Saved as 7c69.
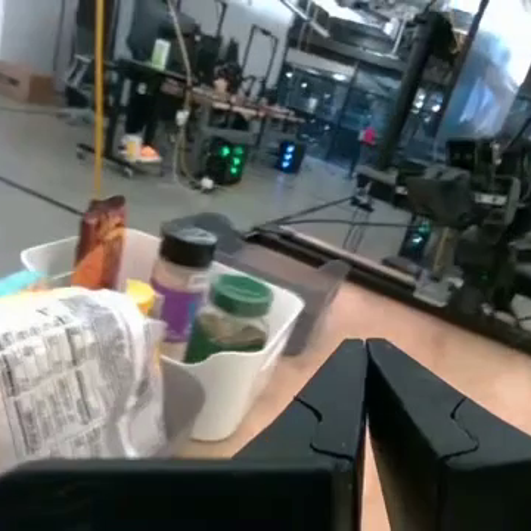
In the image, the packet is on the left.
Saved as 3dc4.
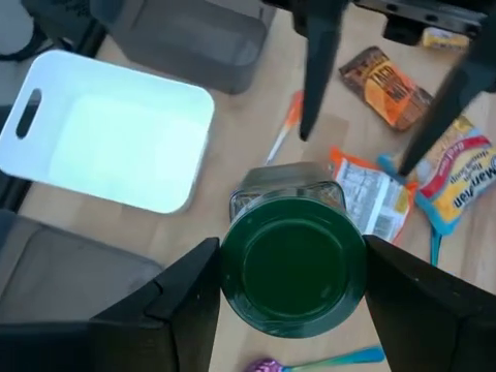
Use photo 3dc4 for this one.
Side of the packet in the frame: right.
